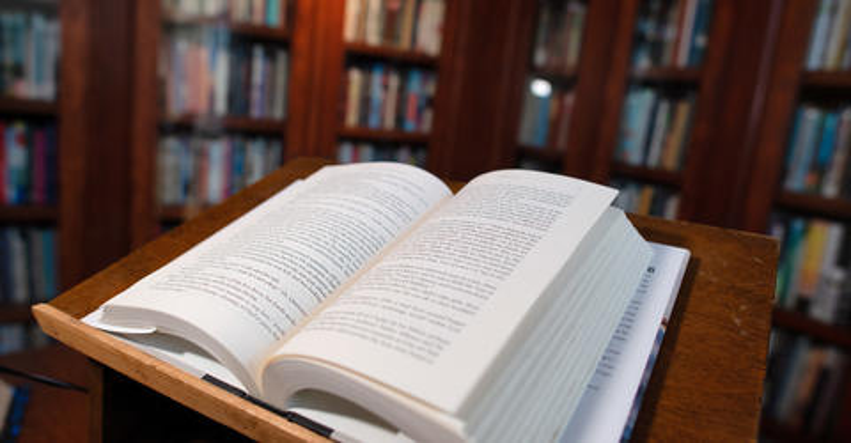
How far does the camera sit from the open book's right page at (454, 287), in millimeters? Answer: approximately 415 mm
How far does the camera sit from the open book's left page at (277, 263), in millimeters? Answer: approximately 466 mm
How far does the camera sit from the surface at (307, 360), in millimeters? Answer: approximately 396 mm
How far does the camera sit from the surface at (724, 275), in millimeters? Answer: approximately 494 mm
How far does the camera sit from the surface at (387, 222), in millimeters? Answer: approximately 509 mm
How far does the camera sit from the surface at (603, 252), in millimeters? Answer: approximately 461 mm
